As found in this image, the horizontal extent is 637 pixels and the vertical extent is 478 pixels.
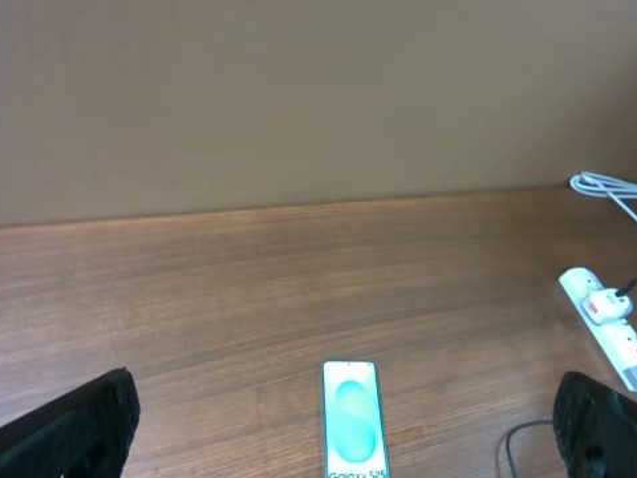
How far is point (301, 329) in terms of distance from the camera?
57.4 cm

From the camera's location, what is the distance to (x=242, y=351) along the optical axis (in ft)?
1.784

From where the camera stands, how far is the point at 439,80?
1.898ft

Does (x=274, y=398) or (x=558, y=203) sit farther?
(x=558, y=203)

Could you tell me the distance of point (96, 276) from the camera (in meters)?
0.576

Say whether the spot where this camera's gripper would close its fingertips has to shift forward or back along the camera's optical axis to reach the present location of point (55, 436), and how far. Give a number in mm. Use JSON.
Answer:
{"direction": "back", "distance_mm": 23}

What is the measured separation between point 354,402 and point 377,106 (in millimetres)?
390

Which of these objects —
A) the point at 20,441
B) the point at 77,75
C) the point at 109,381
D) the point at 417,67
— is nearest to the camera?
the point at 20,441

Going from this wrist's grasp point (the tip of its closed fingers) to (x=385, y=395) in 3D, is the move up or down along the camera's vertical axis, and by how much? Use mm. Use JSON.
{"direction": "down", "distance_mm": 162}

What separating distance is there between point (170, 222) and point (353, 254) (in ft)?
0.906

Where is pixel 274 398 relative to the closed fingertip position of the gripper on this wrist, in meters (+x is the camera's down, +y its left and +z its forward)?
(0.155, 0.058, 0.418)

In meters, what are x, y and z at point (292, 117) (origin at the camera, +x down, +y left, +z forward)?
(-0.160, 0.033, 0.572)

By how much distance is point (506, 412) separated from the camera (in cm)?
54.4

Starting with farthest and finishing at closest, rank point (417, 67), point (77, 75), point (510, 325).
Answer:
point (510, 325), point (417, 67), point (77, 75)

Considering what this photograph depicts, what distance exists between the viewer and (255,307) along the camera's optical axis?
0.584 meters

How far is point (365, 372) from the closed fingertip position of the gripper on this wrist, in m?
0.473

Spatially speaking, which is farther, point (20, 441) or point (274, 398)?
point (274, 398)

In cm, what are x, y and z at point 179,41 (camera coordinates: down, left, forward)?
(-20.5, 14.3, 45.8)

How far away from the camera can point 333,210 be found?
718 mm

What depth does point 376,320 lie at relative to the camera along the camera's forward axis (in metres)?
0.600

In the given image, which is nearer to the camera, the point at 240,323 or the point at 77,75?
the point at 77,75

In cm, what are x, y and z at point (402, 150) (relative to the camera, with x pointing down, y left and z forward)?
(-13.9, -13.4, 67.2)

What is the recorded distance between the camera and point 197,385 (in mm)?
509

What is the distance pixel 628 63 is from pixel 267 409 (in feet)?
2.417

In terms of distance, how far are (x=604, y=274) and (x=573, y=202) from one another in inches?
7.06

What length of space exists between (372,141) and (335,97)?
0.344 feet

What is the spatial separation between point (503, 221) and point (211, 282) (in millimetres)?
526
